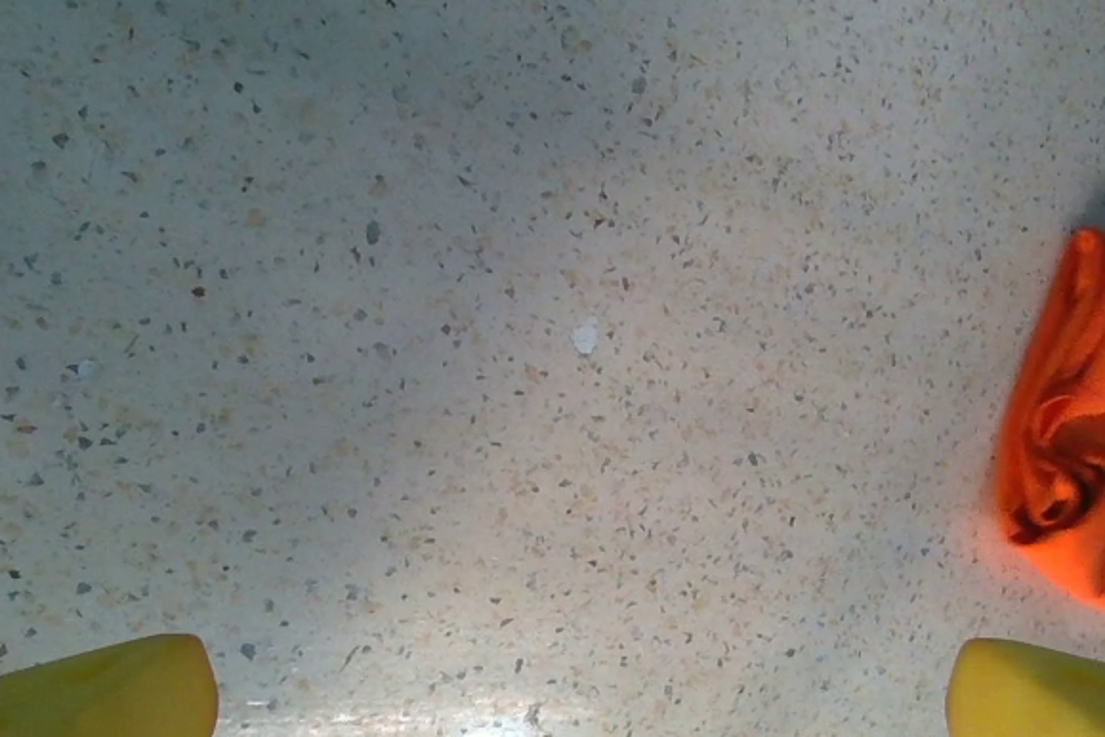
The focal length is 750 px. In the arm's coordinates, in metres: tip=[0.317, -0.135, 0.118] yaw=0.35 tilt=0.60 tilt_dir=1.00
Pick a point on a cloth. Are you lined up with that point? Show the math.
Cloth: pixel (1098, 369)
Where the gripper would land if it went straight down: (376, 494)
Offset right in the image ≈ 0.279 m
Offset up in the image ≈ 0.024 m
Image right, in the arm's axes = (cos(yaw), sin(yaw)) = (cos(0.35), sin(0.35)) = (0.939, 0.343)
Image up, in the arm's axes = (-sin(yaw), cos(yaw)) = (-0.343, 0.939)
Move = offset right × image right + offset up × image up = 0.279 × (0.939, 0.343) + 0.024 × (-0.343, 0.939) = (0.254, 0.118) m
Goal = tip + move = (0.317, -0.135) + (0.254, 0.118) = (0.571, -0.017) m
Distance to move = √(0.254² + 0.118²) = 0.280 m
Lined up (within 0.02 m)? 0.280 ≥ 0.02, so no
